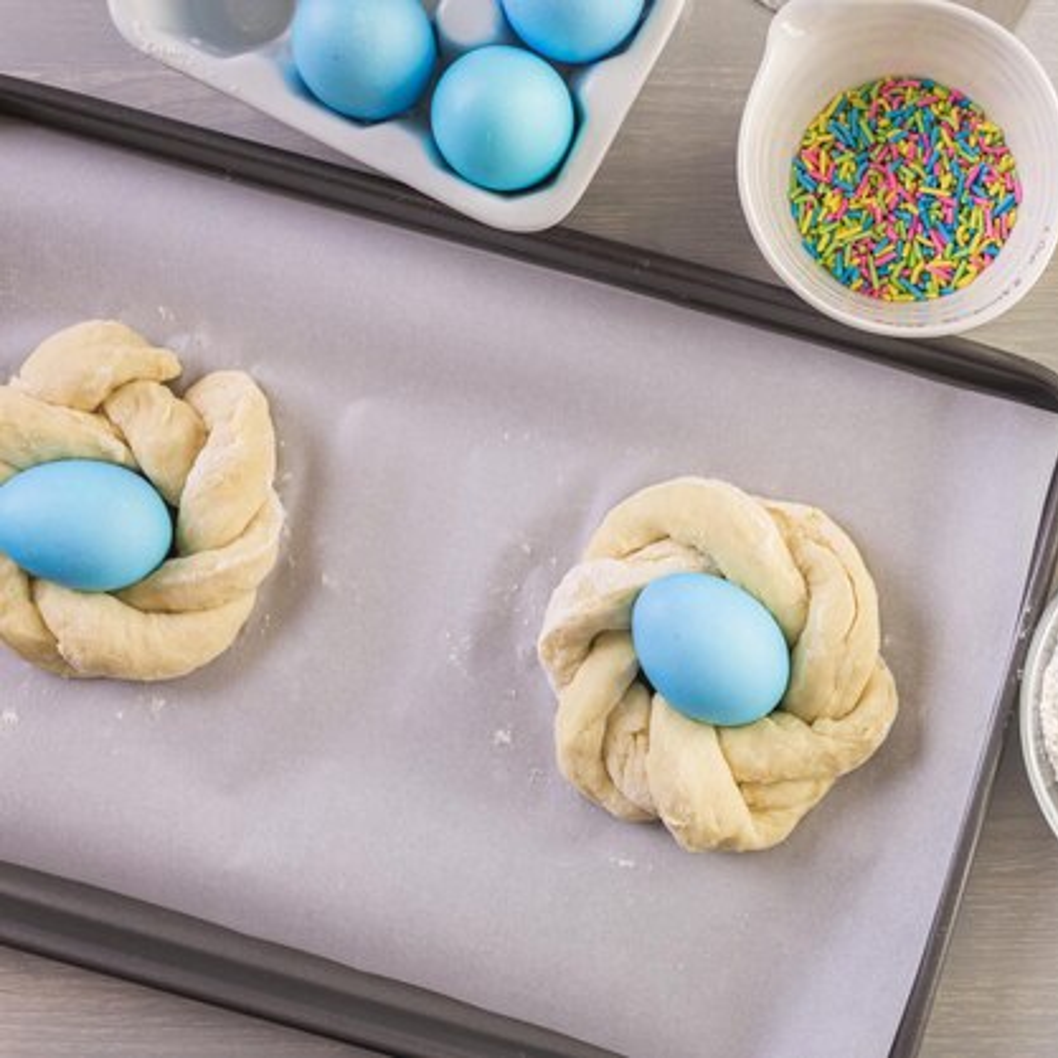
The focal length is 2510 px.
How far is the blue dyed egg at (711, 648) from me, looking through this camera? Round it.
roughly 79 cm
Hey, how wide's the braided dough ring at (681, 747)? Round it.
roughly 12 cm
width check, the blue dyed egg at (711, 648) vs 1.8 cm: is it wider
yes
